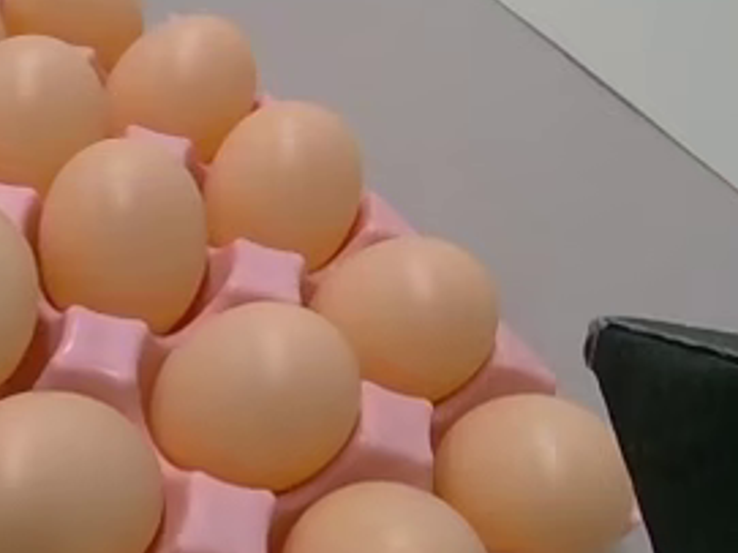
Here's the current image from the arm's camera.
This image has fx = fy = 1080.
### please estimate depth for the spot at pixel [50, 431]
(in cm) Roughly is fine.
19 centimetres

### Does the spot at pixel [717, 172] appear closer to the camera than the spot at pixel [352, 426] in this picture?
nope

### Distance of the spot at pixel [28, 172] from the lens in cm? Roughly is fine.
25 centimetres

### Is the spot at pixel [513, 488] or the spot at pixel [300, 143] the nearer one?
the spot at pixel [513, 488]

